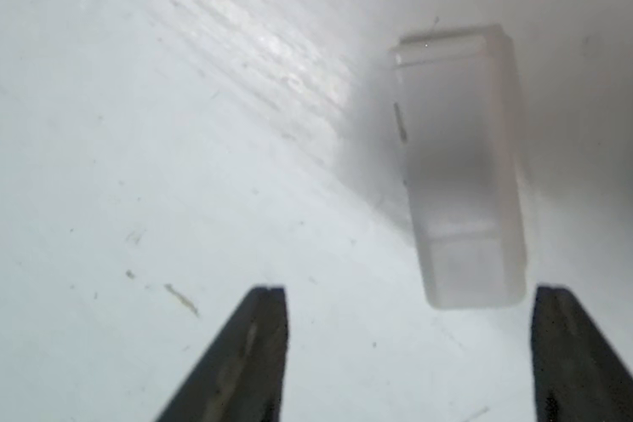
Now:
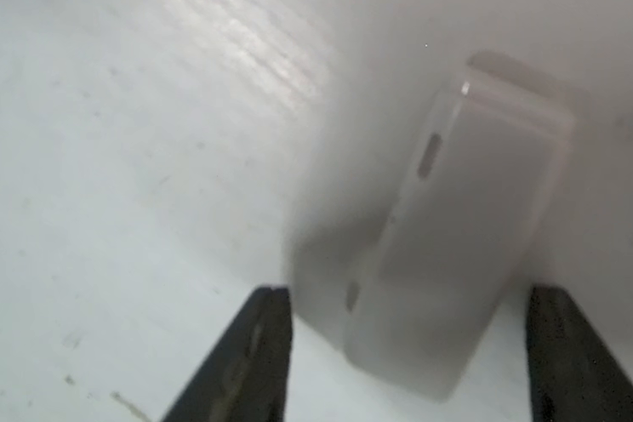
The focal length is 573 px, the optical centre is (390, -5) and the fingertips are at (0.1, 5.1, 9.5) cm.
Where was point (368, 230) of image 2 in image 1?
[382, 136]
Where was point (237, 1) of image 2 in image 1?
out of view
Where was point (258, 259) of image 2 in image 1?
[290, 164]
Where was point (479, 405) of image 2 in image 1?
[471, 307]
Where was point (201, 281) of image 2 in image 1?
[242, 183]
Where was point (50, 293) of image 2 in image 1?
[117, 196]
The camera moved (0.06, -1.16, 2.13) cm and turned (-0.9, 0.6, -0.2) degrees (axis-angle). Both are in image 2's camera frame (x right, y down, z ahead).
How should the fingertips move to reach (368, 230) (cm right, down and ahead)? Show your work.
Same point in image 1: (382, 136)
Lens distortion: small
Corrected for the turn = (382, 136) rotated by (0.9, -0.6, 0.2) degrees = (376, 126)
Parallax in y = 126 - 230 = -104 px
Pixels from centre = 126 - (-5) = 131 px
Depth = (focal length * move down - pixels from centre * move ahead) / parallax = (573 * (-1.16) - 131 * 2.13) / (-104) = (-664.68 - 279.03) / (-104) = -943.71 / (-104) = 9.1 cm
Right of the camera ~ -0.3 cm
Down from the camera ~ 3.5 cm
From the fingertips = (right, down, depth) - fingertips = (-0.3, 3.5, 9.1) - (0.1, 5.1, 9.5) = (-0.4, -1.6, -0.4) cm
Between the fingers? maybe
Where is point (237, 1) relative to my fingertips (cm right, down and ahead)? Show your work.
Same point in image 1: out of view, so can't triangulate
Depth ~ 8.7 cm
Right of the camera = (x - centre x) * depth / focal length = (237 - 390) * 8.7 / 573 = -2.3 cm
Down from the camera = (y - centre y) * depth / focal length = (1 - (-5)) * 8.7 / 573 = 0.1 cm
From the fingertips = (right, down, depth) - fingertips = (-2.3, 0.1, 8.7) - (0.1, 5.1, 9.5) = (-2.4, -5.0, -0.8) cm
Between the fingers? no
